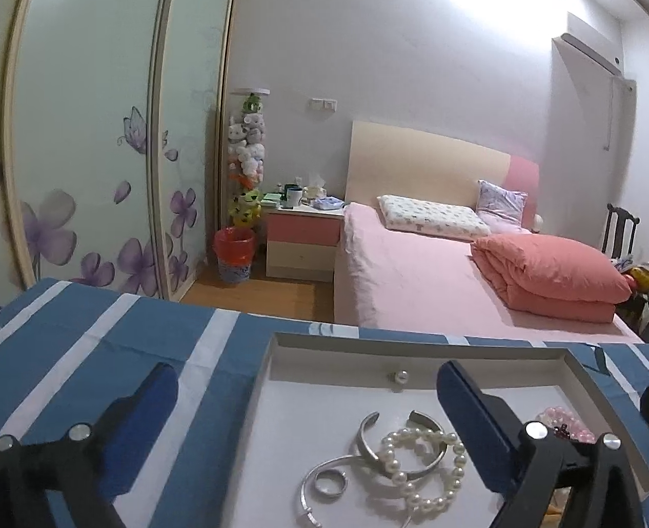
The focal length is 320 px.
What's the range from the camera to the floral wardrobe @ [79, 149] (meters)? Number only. 0.718
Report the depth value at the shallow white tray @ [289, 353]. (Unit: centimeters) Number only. 25.5
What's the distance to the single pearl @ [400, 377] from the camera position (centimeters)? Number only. 25.4
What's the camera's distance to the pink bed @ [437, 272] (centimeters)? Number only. 125.7
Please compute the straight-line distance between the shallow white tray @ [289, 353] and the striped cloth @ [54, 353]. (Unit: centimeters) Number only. 23.9
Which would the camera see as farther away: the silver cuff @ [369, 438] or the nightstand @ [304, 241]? nightstand
